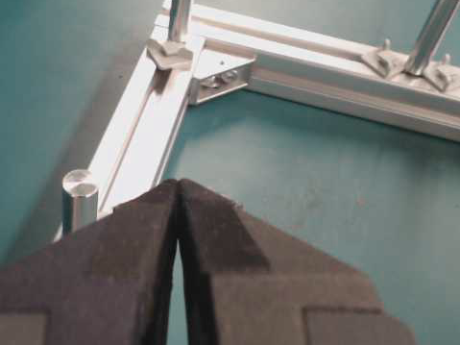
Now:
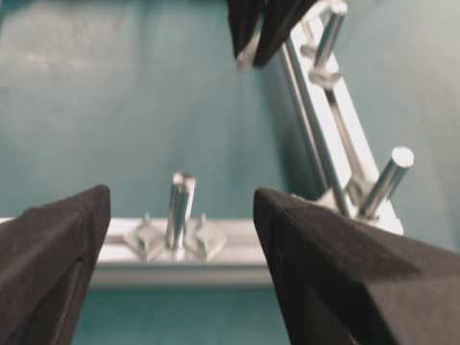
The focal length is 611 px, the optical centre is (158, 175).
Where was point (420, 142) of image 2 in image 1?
out of view
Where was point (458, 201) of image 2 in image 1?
out of view
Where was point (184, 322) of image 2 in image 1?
out of view
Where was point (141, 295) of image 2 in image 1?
out of view
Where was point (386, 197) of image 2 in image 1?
out of view
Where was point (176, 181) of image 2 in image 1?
out of view
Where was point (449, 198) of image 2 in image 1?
out of view
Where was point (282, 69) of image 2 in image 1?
out of view
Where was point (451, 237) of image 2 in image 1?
out of view
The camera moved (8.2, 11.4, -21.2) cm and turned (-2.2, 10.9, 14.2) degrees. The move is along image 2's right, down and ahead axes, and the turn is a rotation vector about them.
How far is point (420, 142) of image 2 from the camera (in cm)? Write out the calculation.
In image 1: out of view, so can't triangulate
Depth ≈ 47.3 cm
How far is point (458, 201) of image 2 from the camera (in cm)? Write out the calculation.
In image 1: out of view, so can't triangulate
Depth ≈ 43.4 cm
